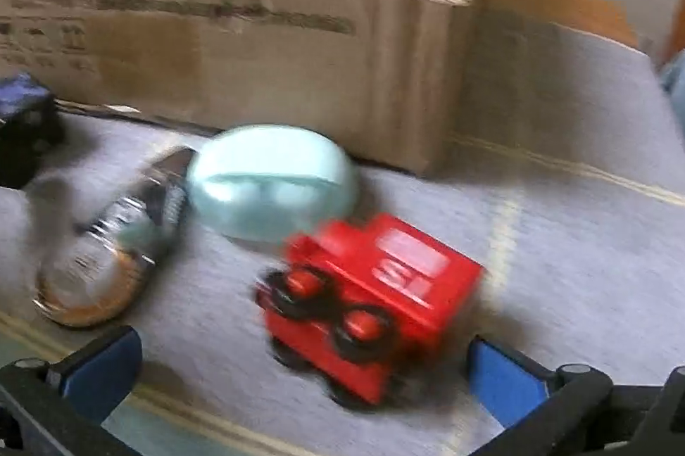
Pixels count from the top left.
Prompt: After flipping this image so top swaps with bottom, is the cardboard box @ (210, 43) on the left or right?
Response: Left.

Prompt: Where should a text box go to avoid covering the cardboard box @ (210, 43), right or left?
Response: Right.

